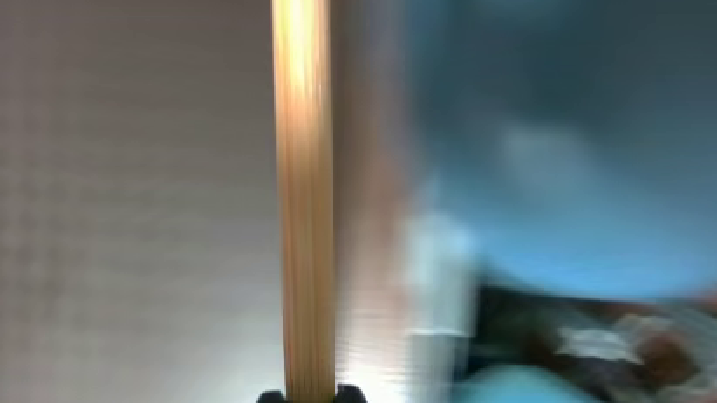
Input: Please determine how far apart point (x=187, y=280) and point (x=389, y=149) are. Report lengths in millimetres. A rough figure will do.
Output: 127 mm.
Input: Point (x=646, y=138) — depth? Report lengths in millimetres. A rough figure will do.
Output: 258 mm.
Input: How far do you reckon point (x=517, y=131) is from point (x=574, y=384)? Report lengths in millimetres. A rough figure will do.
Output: 122 mm.
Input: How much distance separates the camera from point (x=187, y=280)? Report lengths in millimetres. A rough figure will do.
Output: 293 mm.
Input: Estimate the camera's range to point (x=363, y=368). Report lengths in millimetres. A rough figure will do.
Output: 285 mm.
